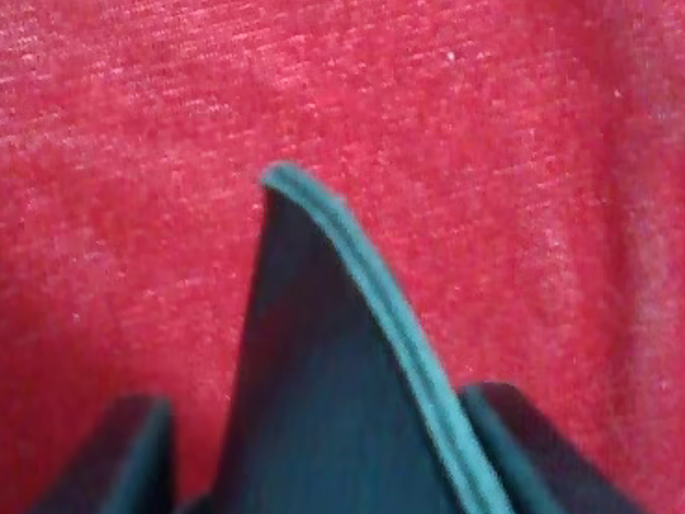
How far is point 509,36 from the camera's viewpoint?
0.210 metres

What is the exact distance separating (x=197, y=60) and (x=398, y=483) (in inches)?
4.28

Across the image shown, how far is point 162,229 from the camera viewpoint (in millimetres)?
189

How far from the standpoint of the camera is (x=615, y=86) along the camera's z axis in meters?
0.221

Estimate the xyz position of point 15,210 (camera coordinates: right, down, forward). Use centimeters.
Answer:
(-5.2, -0.7, 17.9)

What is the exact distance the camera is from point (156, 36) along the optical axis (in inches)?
7.22

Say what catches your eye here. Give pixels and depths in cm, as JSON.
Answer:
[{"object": "case", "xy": [333, 507], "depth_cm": 9.3}]

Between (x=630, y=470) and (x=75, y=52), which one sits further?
(x=630, y=470)

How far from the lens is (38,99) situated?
177mm

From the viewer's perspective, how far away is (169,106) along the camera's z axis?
186mm

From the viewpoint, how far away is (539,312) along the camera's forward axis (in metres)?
0.222

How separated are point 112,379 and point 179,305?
0.054 feet

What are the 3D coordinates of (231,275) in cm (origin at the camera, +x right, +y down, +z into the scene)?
(-1.9, 0.3, 19.5)

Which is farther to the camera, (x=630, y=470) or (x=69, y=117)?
(x=630, y=470)

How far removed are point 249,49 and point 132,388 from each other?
6.1 cm

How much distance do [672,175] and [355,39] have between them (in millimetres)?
74

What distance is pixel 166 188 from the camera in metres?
0.188

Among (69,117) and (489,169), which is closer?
(69,117)
